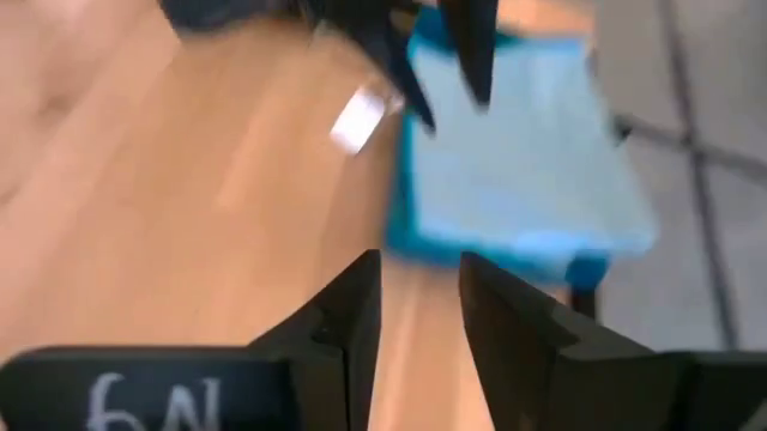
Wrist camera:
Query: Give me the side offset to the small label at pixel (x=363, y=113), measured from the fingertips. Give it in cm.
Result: left: 3.2
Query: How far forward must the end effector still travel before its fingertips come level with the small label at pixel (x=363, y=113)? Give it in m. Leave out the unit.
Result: 0.321
